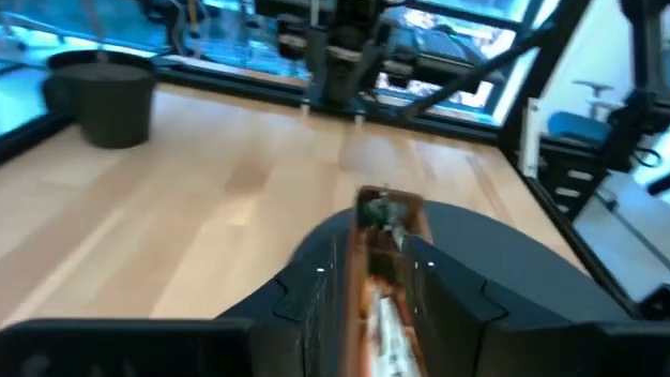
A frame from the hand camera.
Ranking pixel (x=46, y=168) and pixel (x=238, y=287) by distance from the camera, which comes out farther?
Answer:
pixel (x=46, y=168)
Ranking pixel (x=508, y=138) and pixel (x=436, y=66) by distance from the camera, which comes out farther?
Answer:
pixel (x=436, y=66)
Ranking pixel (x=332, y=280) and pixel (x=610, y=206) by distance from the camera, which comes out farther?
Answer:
pixel (x=610, y=206)
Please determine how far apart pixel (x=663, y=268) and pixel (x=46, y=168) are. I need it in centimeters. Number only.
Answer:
253
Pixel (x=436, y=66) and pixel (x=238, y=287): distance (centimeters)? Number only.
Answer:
92
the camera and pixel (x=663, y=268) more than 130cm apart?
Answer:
yep
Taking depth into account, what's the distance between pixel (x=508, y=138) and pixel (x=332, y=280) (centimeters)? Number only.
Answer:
71
